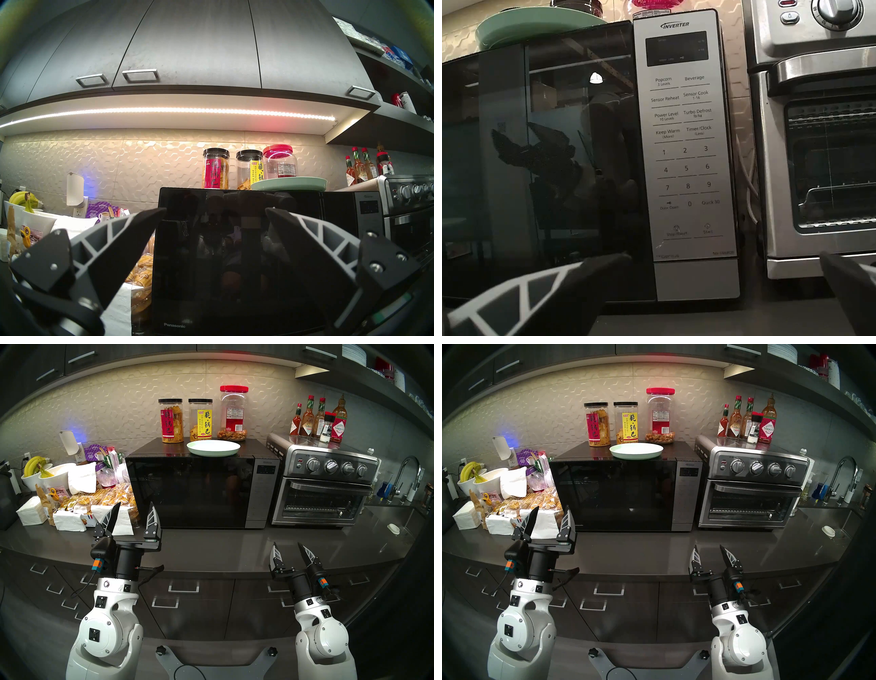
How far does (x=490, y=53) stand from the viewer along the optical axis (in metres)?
0.362

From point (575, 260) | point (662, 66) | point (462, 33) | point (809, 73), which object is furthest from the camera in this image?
point (462, 33)

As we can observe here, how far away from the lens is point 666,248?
0.314m

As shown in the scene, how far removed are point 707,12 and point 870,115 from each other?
7.50 inches

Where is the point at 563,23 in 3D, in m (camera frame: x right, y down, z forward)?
(-0.107, -0.156, 0.346)

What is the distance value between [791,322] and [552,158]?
0.946 feet

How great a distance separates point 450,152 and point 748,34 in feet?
1.193

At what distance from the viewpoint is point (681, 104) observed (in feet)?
1.013

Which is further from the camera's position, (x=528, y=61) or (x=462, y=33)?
(x=462, y=33)

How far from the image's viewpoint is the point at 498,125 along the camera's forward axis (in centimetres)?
36.1

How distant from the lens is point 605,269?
104 millimetres

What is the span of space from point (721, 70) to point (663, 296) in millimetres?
234

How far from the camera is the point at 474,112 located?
0.369 metres

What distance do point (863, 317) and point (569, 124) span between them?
31.7cm

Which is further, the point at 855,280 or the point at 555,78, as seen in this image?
the point at 555,78

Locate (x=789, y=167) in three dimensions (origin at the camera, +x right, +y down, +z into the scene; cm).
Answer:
(12.5, -0.1, 28.8)

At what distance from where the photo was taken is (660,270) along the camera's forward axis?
31.6cm

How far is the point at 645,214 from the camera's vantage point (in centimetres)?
31.9

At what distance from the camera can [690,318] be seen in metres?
0.305

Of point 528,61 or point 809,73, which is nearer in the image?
point 809,73

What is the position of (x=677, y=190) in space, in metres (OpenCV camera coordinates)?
(0.017, 0.022, 0.310)

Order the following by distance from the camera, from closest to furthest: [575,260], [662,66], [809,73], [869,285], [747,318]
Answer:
[869,285] → [809,73] → [747,318] → [662,66] → [575,260]

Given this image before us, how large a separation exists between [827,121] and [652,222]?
20.0 centimetres
